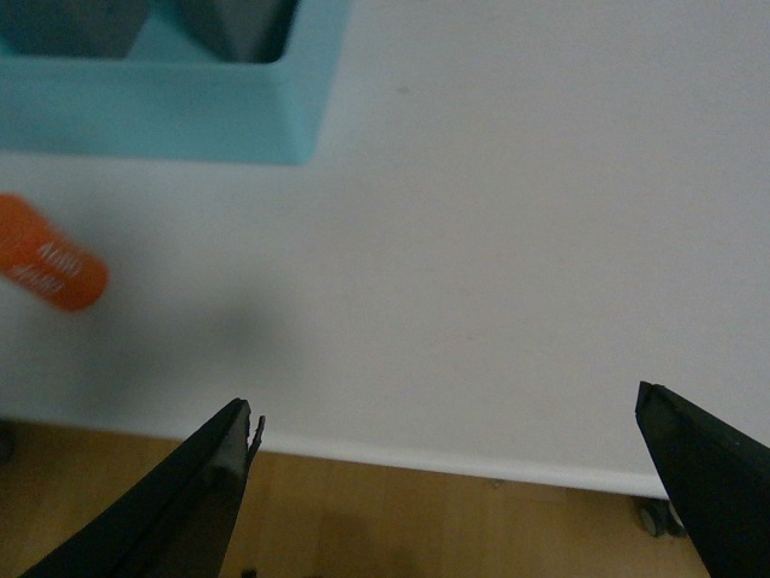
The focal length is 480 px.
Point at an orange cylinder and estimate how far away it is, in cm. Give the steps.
Pixel: (48, 271)
Edges: (18, 285), (60, 232)
Apparent size = √((60 − 18)² + (285 − 232)²) = 68 px
Actual size ≈ 4.4 cm
Distance from the camera = focal length × actual size ÷ apparent size = 480 × 4.4 ÷ 68 = 31.1 cm
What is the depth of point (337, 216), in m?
0.375
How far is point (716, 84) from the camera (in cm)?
41.3
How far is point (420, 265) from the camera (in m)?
0.352
